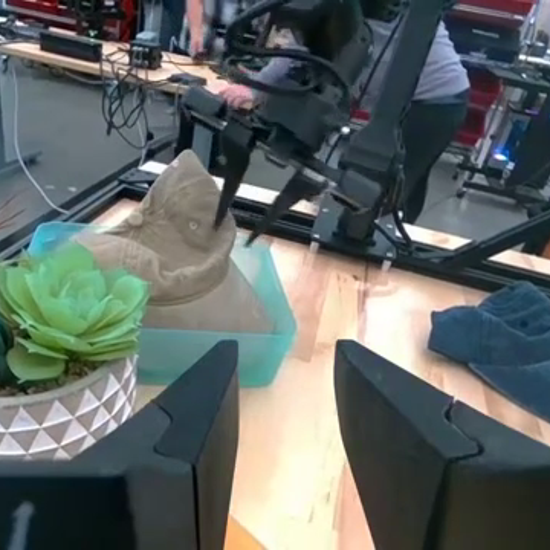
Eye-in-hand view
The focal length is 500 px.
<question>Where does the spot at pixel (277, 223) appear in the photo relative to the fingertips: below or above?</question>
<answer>above</answer>
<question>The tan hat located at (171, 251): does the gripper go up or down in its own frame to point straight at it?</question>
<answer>down</answer>
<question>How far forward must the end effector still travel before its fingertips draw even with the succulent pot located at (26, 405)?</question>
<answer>120 millimetres</answer>
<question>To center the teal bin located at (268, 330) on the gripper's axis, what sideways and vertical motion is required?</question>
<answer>right: 11 millimetres; down: 148 millimetres</answer>
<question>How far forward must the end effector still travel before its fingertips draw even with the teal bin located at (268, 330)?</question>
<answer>324 millimetres</answer>
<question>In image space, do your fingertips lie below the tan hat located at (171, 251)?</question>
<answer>yes</answer>
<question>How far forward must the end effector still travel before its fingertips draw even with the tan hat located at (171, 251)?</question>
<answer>332 millimetres</answer>
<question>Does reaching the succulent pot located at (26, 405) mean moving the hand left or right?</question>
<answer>left</answer>
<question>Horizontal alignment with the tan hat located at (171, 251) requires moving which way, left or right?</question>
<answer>left</answer>
